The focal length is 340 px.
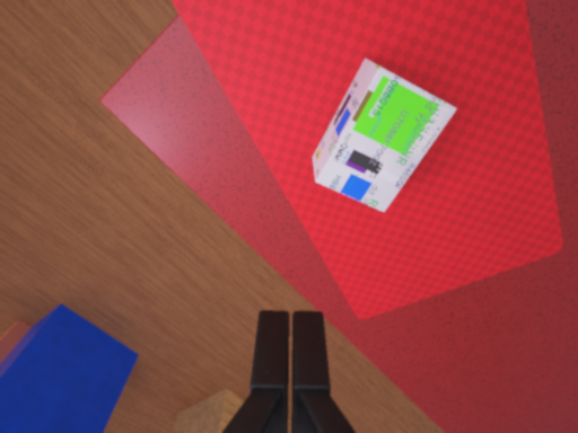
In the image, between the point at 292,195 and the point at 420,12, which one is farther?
the point at 292,195

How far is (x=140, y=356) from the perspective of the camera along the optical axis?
6.058 feet

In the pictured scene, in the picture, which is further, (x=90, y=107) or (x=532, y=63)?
(x=90, y=107)

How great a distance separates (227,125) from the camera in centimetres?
43.3

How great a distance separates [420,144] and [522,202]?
0.23 metres

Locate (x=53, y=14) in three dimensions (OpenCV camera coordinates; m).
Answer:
(-0.719, -0.619, 1.052)

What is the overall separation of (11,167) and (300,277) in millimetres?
1339

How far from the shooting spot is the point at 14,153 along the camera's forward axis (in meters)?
1.28

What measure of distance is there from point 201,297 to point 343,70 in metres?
1.43

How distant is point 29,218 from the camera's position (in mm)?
1419

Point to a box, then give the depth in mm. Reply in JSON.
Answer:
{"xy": [378, 137], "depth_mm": 356}

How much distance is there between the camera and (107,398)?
62.29 inches

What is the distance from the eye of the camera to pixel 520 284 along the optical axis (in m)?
0.56

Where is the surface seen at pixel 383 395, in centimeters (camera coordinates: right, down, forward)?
(54.4, 103.2, 198.8)

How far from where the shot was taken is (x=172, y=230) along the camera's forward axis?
4.727 feet

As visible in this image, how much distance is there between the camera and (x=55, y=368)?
4.859 feet

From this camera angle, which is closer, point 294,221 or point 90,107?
point 294,221

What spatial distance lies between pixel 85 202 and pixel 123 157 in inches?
10.89
